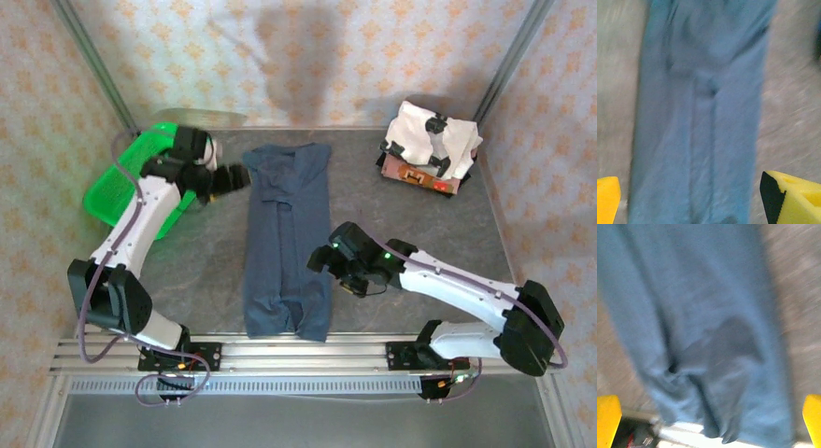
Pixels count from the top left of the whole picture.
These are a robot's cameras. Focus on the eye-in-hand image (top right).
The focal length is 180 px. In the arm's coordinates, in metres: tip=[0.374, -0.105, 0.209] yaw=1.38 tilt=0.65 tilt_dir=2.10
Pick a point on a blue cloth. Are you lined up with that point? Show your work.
Blue cloth: pixel (699, 116)
Where the gripper would land if lowered vertically: (624, 133)
Offset right in the image: about 0.122 m
Offset up in the image: about 0.018 m
Image right, in the arm's axes = (cos(yaw), sin(yaw)) = (cos(1.38), sin(1.38)) = (0.190, 0.982)
Image up, in the arm's axes = (-sin(yaw), cos(yaw)) = (-0.982, 0.190)
Move = offset right * image right + offset up * image up = 0.122 * (0.190, 0.982) + 0.018 * (-0.982, 0.190) = (0.006, 0.123) m
New position = tip + move = (0.374, -0.105) + (0.006, 0.123) = (0.380, 0.018) m
Distance to move = sqrt(0.006^2 + 0.123^2) = 0.123 m
Lined up (within 0.02 m)? 0.123 >= 0.02, so no
